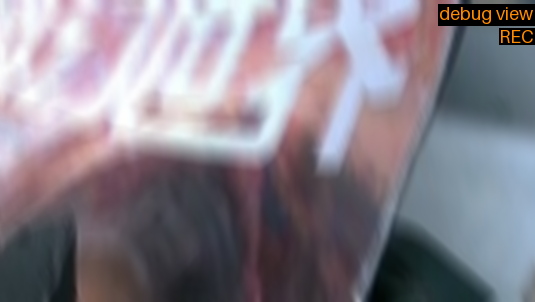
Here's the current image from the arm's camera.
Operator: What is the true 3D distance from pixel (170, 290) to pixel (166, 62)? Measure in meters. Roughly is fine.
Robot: Best guess: 0.07 m.
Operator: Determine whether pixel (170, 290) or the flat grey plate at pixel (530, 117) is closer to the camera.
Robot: Should be pixel (170, 290).
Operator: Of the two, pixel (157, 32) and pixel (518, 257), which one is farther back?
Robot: I think pixel (157, 32).
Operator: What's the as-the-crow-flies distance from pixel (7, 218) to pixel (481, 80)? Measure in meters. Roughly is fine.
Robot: Somewhere around 0.11 m.
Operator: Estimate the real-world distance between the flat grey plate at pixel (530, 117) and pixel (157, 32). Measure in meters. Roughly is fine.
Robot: Straight line: 0.09 m.
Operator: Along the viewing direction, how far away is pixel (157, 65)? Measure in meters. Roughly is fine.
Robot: I'd estimate 0.17 m.
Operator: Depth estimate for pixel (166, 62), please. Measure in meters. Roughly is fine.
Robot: 0.17 m from the camera.
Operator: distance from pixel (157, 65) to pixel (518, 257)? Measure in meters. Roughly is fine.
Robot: Best guess: 0.09 m.
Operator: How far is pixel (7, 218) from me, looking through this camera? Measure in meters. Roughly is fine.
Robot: It's 0.16 m away.
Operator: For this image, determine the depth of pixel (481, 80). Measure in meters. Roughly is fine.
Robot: 0.15 m.
